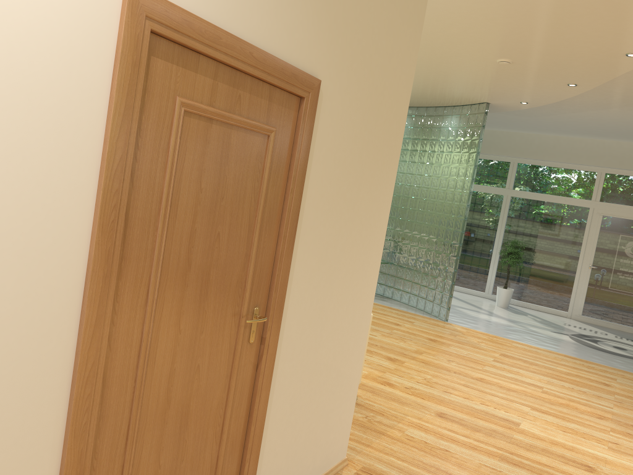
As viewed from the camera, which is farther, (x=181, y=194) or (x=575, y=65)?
(x=575, y=65)

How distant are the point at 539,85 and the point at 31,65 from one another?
6.50m

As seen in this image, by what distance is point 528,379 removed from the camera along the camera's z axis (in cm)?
602

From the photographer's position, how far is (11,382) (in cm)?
140

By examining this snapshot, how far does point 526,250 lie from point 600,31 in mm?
7234

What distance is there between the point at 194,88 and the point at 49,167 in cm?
56

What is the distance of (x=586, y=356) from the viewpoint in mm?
7644

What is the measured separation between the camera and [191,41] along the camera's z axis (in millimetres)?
1684

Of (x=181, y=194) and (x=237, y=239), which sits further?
(x=237, y=239)

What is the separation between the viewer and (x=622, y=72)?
5.60 metres

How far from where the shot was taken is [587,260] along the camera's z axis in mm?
10665

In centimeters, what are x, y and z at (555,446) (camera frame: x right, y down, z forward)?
(186, 163, 427)

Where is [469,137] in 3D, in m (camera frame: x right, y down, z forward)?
(2.35, -1.53, 8.42)

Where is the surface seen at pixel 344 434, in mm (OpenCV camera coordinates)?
(167, 1196, 3331)

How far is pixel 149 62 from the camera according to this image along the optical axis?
1591mm

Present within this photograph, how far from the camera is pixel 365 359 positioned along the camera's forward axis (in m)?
5.73

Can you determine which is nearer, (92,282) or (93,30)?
(93,30)

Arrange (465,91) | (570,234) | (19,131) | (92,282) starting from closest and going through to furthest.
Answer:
1. (19,131)
2. (92,282)
3. (465,91)
4. (570,234)

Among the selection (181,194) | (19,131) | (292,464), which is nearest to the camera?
(19,131)

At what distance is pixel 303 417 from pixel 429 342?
437cm

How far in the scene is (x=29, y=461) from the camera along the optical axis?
1488 mm

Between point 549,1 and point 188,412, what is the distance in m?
3.93

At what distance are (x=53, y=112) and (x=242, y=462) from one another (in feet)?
5.60
